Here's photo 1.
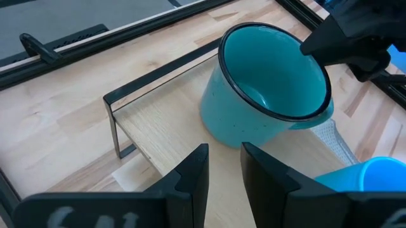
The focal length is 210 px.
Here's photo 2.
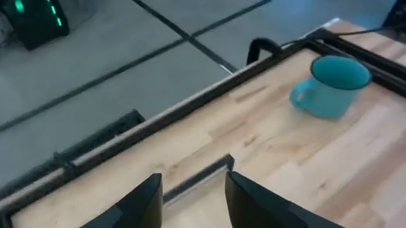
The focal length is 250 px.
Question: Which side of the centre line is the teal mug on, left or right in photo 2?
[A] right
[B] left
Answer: [A]

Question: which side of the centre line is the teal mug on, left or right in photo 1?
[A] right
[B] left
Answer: [A]

